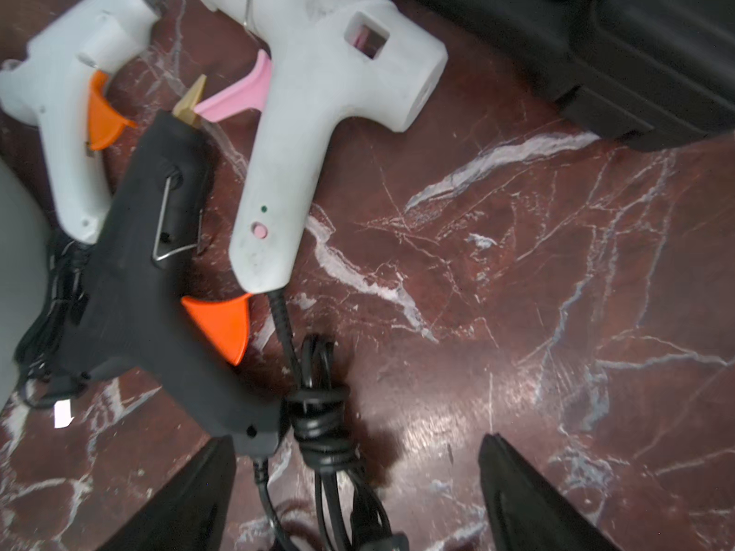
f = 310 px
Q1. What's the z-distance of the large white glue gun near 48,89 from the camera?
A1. Roughly 17 centimeters from the viewpoint.

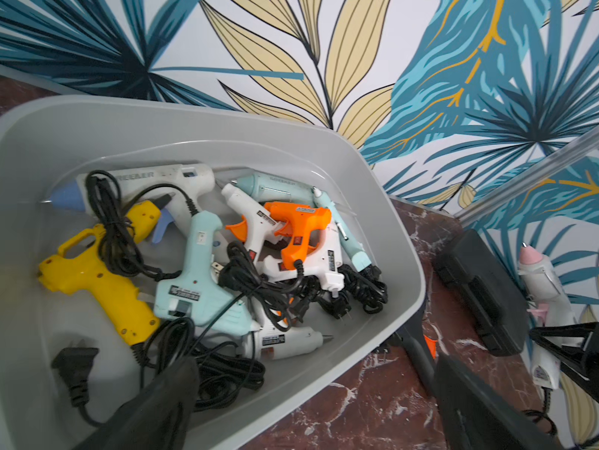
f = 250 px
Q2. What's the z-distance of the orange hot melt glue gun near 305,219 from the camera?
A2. Roughly 34 centimeters from the viewpoint.

